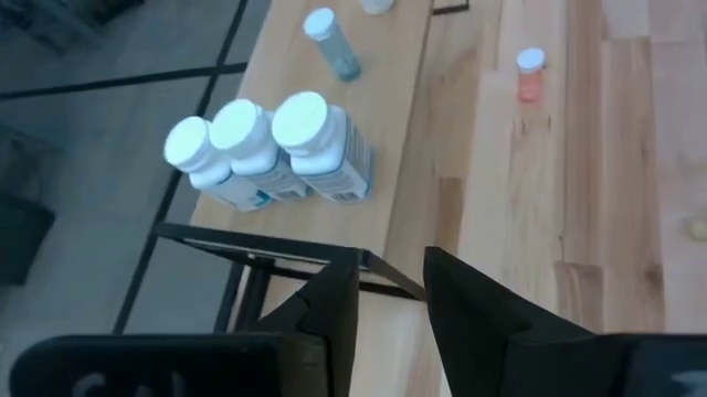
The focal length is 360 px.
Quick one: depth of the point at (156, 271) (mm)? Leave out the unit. 1567
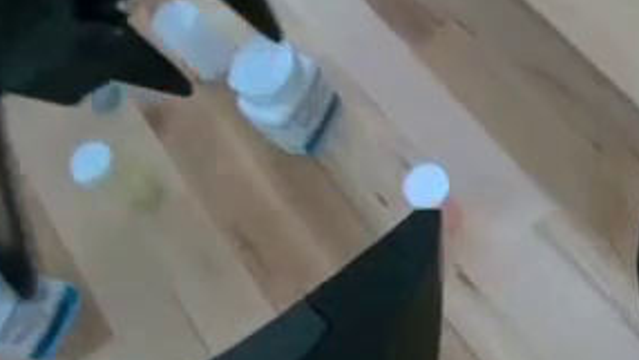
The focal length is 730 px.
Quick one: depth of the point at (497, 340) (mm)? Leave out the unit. 423
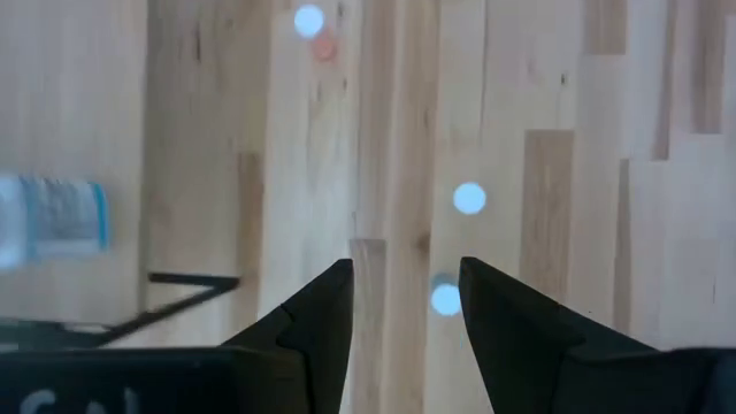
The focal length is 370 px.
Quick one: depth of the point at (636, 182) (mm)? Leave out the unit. 355
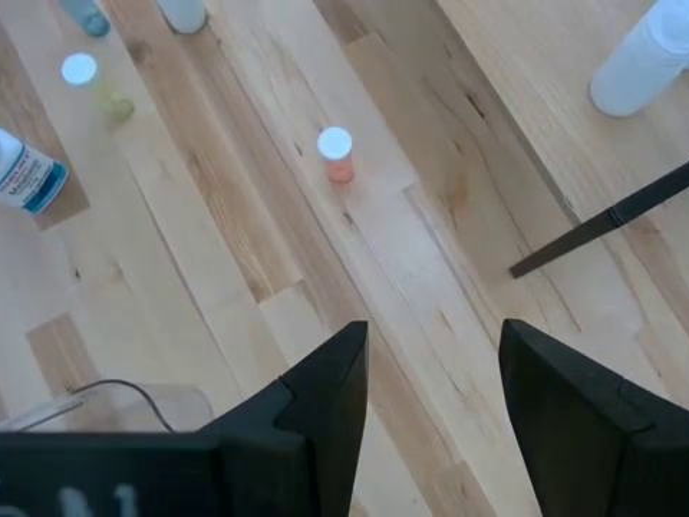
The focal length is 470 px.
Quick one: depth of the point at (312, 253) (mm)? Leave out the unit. 406
